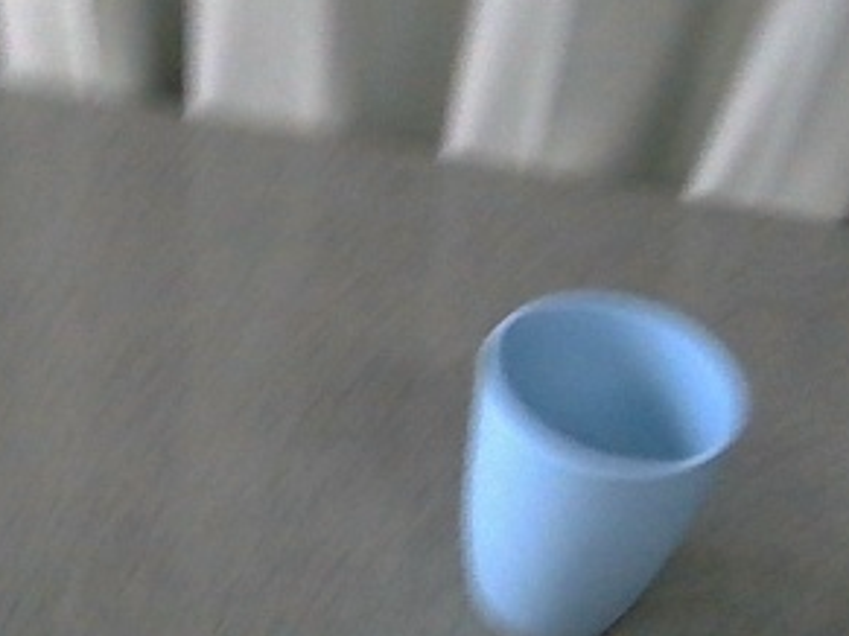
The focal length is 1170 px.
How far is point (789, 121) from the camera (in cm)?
58.6
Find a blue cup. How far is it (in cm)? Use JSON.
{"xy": [608, 424], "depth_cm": 40.5}
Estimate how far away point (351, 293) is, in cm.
54.5
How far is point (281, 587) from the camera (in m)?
0.410
